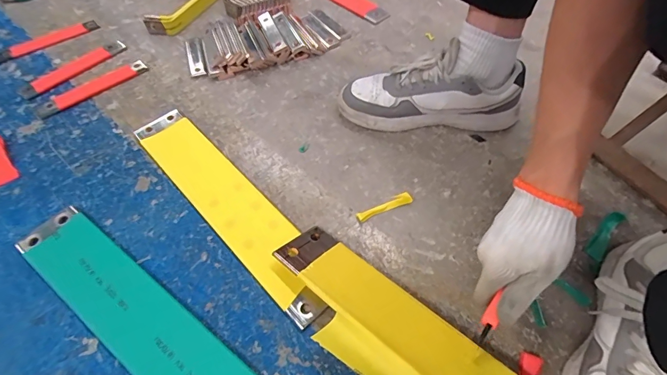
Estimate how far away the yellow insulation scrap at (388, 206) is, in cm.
51.8
